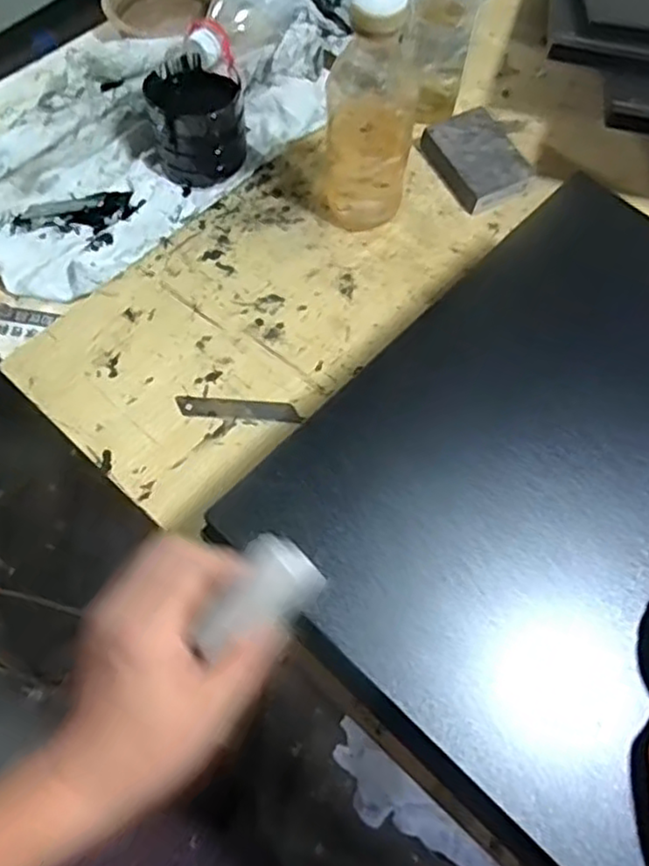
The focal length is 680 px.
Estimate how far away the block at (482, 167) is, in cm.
67.0
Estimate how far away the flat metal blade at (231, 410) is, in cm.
55.7
